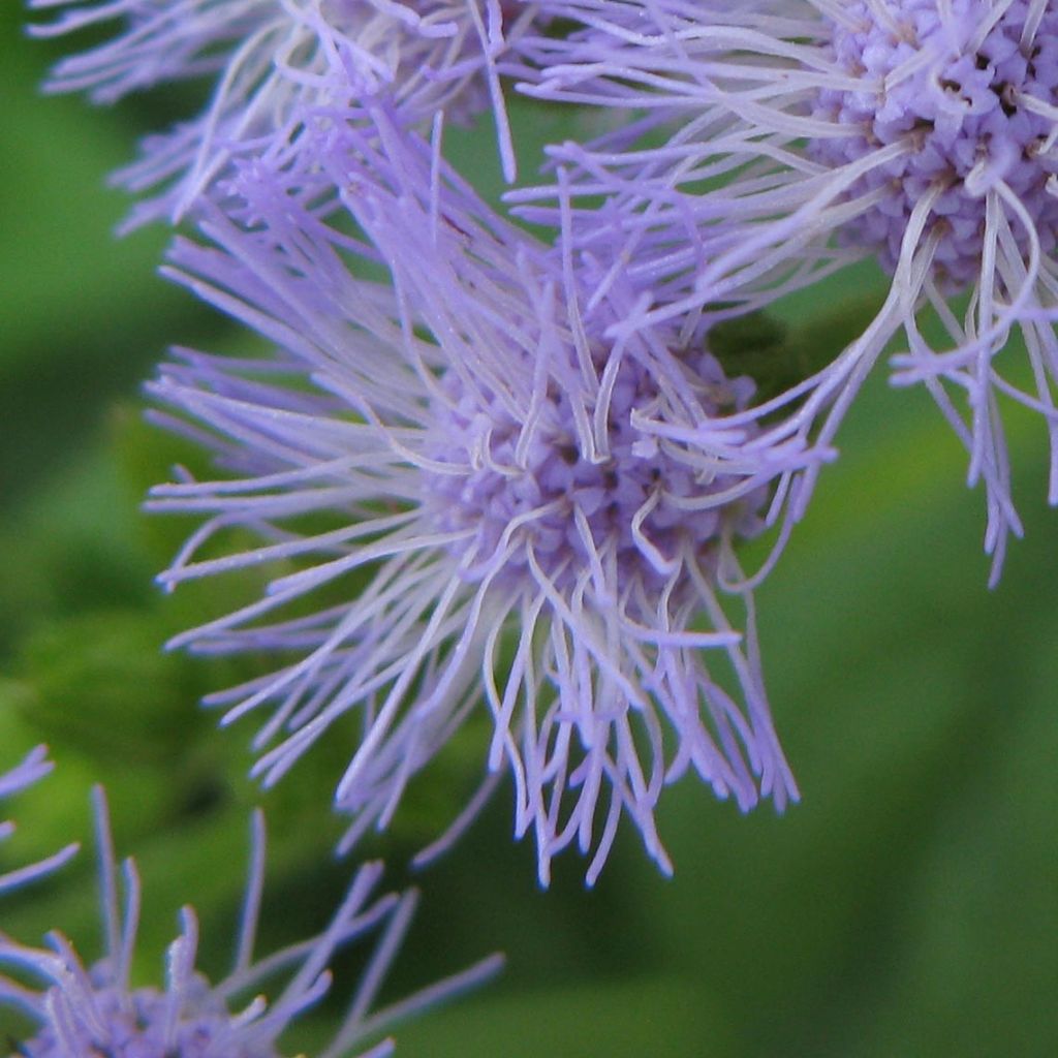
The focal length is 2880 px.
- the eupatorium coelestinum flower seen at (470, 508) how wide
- I'd say 11 mm.
